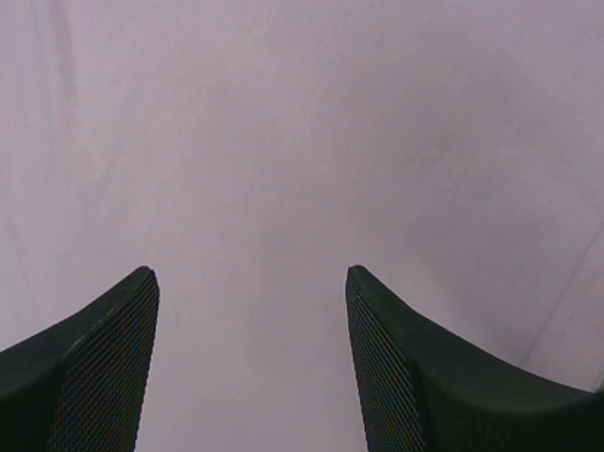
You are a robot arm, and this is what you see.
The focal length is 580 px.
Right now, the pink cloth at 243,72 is 0.136m from the gripper tips.
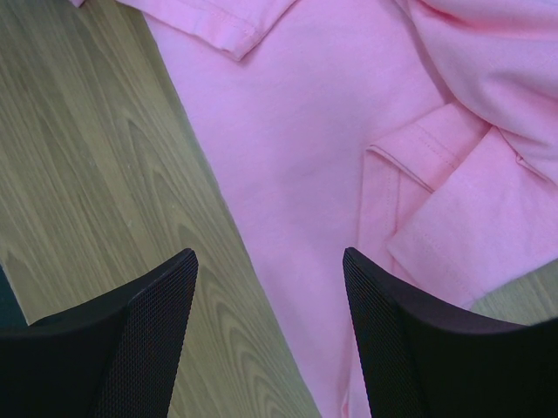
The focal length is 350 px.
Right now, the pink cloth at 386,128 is 0.121m from the gripper tips.
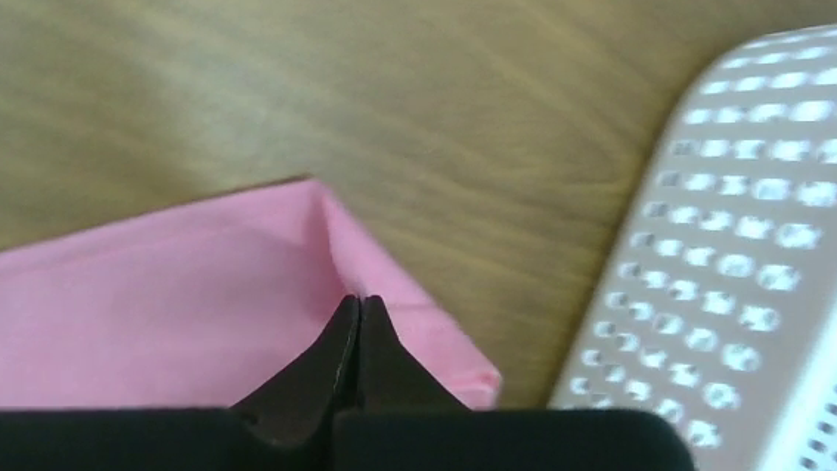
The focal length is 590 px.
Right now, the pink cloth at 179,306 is 0.049m from the gripper tips.
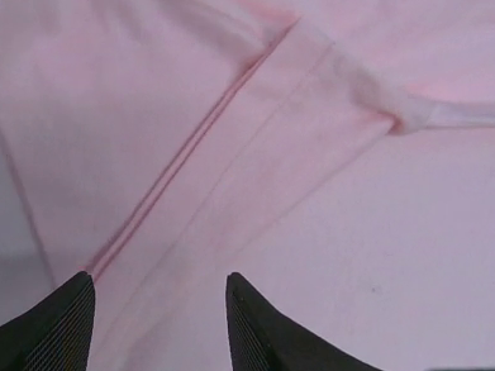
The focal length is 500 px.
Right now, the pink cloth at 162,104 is 0.081m from the gripper tips.
